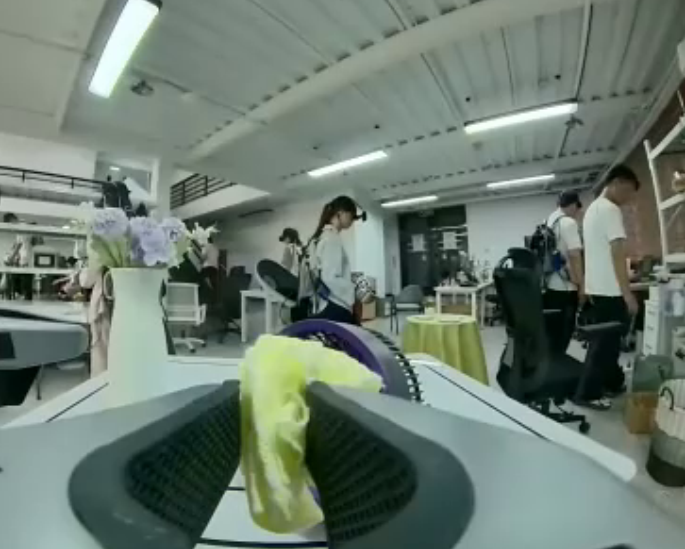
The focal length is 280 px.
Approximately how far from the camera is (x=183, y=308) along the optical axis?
10.213ft

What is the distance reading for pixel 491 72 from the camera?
2391mm

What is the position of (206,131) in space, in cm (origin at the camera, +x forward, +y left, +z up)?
(306.9, 168.6, 184.7)

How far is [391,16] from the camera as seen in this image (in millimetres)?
1708

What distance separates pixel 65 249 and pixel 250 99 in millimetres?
2615

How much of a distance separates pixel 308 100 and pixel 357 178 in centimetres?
242.4

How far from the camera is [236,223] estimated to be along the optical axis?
5061mm

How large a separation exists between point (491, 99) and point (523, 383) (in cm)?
299.0

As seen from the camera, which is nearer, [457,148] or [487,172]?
[457,148]

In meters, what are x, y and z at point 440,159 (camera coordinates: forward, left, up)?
(4.426, -1.642, 1.812)

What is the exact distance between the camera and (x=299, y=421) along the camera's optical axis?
9.9 centimetres

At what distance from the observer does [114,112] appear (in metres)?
2.174

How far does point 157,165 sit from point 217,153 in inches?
34.93

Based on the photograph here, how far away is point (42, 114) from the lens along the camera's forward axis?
1.669 m

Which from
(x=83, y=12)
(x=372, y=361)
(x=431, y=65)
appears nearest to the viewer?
(x=372, y=361)

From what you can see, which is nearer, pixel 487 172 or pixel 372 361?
pixel 372 361

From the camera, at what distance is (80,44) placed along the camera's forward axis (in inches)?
44.44

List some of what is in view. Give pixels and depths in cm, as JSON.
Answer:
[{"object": "fan", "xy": [367, 348], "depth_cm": 21.6}, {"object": "cloth", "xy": [282, 436], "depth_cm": 9.8}]
